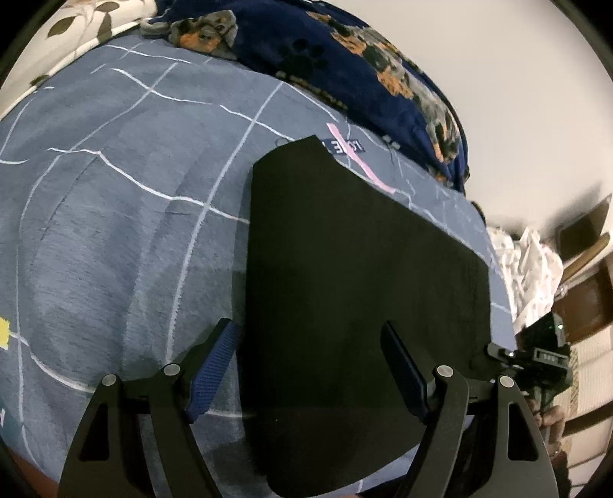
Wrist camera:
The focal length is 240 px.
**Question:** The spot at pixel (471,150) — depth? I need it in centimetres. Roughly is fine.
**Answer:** ~55 cm

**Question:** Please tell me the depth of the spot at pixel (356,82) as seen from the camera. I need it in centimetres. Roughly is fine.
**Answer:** ~29 cm

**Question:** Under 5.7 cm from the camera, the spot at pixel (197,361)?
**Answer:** nope

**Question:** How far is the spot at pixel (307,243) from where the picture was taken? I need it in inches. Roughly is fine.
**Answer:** ~5 in

